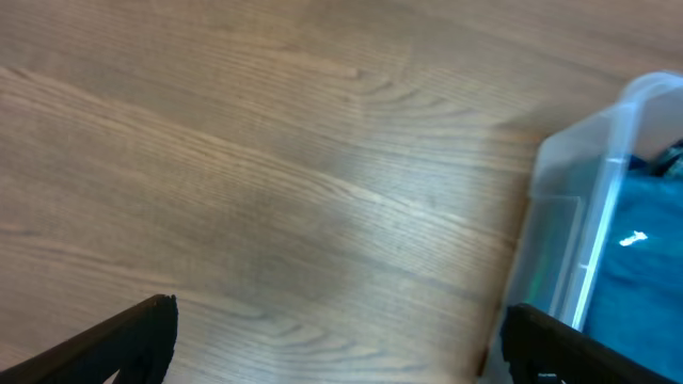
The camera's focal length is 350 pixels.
Q: From the camera, how far is the point at (546, 363)? Give it in cm.
A: About 7.8 centimeters.
Q: Depth-wise, the point at (541, 33) or the point at (626, 319): which comes first?
A: The point at (626, 319).
Q: Is the point at (271, 249) less than 20 centimeters from the camera?
A: No.
Q: Please report the distance between the lens and the point at (469, 221). Give it in cm.
A: About 38.0 centimeters.
Q: Depth estimate for the point at (556, 111), please. Give it in cm.
A: About 38.7 centimeters.
Q: Give me the direct distance from the point at (492, 351) to the point at (541, 33). Give it in cm.
A: About 35.8 centimeters.
